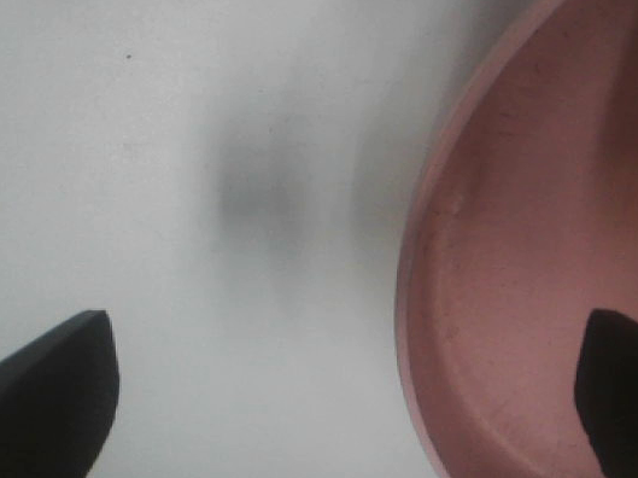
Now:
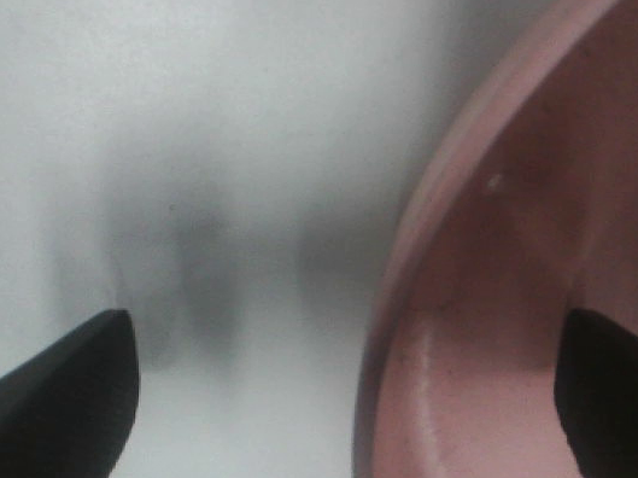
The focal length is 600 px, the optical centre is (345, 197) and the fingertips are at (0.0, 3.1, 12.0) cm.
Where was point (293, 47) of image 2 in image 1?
[367, 18]
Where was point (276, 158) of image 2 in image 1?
[348, 97]
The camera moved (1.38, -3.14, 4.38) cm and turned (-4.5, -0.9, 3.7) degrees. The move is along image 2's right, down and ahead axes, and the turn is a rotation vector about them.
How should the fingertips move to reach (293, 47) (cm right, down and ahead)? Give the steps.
Same point in image 1: (367, 18)
Lens distortion: small
Corrected for the turn = (367, 18) rotated by (4.5, 0.9, -3.7) degrees = (364, -36)
Parallax in y = -36 - 47 = -83 px
Pixels from centre = -36 - 197 = -233 px
Depth = (focal length * move down - pixels from centre * move ahead) / parallax = (600 * (-3.14) - (-233) * 4.38) / (-83) = (-1884 - (-1020.54)) / (-83) = -863.46 / (-83) = 10.4 cm
Right of the camera = (x - centre x) * depth / focal length = (293 - 345) * 10.4 / 600 = -0.9 cm
Down from the camera = (y - centre y) * depth / focal length = (47 - 197) * 10.4 / 600 = -2.6 cm
From the fingertips = (right, down, depth) - fingertips = (-0.9, -2.6, 10.4) - (0.0, 3.1, 12.0) = (-0.9, -5.7, -1.6) cm
Would the fingertips close on that exact spot? no
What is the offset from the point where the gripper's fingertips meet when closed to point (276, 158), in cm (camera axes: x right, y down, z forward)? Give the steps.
Same point in image 1: (348, 97)
Lens distortion: small
Corrected for the turn = (348, 97) rotated by (4.5, 0.9, -3.7) degrees = (349, 48)
Parallax in y = 48 - 158 = -110 px
Pixels from centre = 48 - 197 = -149 px
Depth = (focal length * move down - pixels from centre * move ahead) / parallax = (600 * (-3.14) - (-149) * 4.38) / (-110) = (-1884 - (-652.62)) / (-110) = -1231.38 / (-110) = 11.2 cm
Right of the camera = (x - centre x) * depth / focal length = (276 - 345) * 11.2 / 600 = -1.3 cm
Down from the camera = (y - centre y) * depth / focal length = (158 - 197) * 11.2 / 600 = -0.7 cm
From the fingertips = (right, down, depth) - fingertips = (-1.3, -0.7, 11.2) - (0.0, 3.1, 12.0) = (-1.3, -3.8, -0.8) cm
Would the fingertips close on that exact spot? no
